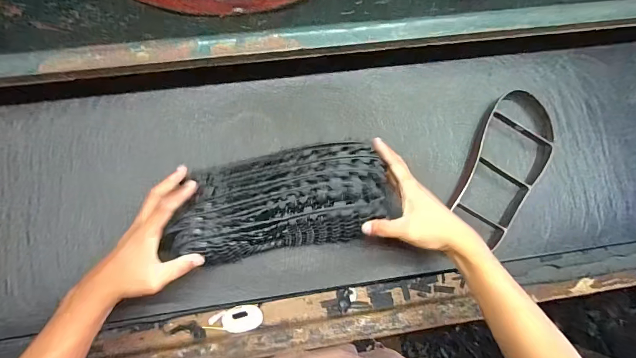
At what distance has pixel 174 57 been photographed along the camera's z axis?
0.479 meters

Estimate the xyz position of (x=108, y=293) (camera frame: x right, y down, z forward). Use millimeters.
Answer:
(-241, 131, 404)

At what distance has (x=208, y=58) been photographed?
1.602 ft

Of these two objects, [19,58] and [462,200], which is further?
[462,200]

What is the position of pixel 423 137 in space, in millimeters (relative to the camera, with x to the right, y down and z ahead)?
(175, -69, 586)

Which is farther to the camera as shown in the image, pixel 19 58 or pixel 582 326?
pixel 582 326

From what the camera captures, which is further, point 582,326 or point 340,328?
point 582,326

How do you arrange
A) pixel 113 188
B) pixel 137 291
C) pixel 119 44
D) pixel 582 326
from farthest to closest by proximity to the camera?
pixel 582 326 > pixel 113 188 > pixel 119 44 > pixel 137 291

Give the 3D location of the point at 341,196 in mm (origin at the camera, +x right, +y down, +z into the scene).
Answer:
(29, 22, 436)

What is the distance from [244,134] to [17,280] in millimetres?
380

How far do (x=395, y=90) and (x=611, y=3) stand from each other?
0.322 m

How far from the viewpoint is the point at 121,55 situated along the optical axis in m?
0.473

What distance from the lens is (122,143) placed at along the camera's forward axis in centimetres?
54.6

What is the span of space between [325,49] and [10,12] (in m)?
0.368

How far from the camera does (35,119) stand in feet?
1.770

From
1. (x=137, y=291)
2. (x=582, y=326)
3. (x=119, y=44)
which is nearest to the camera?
(x=137, y=291)

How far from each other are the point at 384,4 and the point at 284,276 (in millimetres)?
408

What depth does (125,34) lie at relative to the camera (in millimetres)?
445

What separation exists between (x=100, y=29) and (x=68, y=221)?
0.914 feet

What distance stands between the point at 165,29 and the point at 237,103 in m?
0.154

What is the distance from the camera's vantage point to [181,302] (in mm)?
541

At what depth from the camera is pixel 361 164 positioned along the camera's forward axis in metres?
0.455

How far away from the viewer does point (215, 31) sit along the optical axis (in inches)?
18.62
